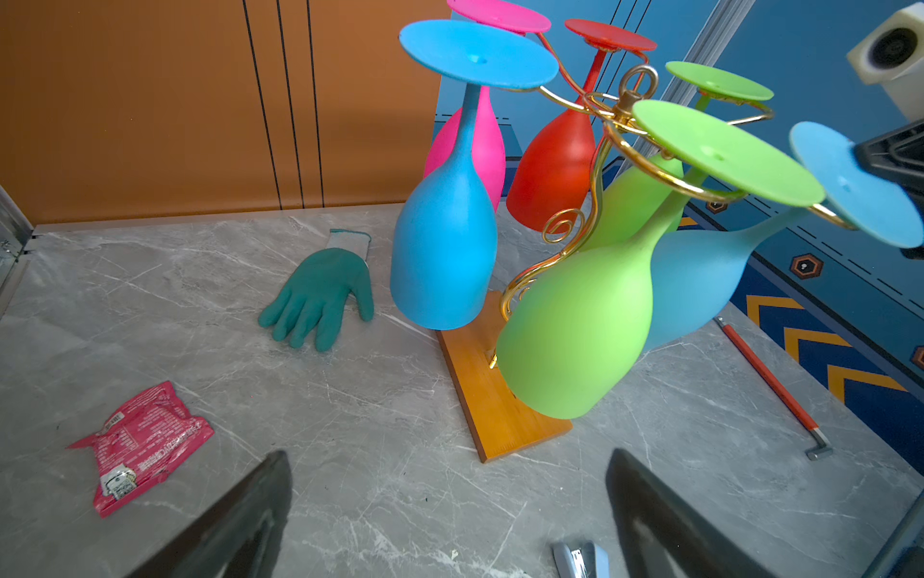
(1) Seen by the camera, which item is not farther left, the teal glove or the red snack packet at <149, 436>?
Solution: The teal glove
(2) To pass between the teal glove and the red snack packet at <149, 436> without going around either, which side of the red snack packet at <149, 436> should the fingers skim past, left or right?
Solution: Right
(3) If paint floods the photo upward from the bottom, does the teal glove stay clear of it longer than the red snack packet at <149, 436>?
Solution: Yes
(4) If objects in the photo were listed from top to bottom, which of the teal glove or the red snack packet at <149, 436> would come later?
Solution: The red snack packet
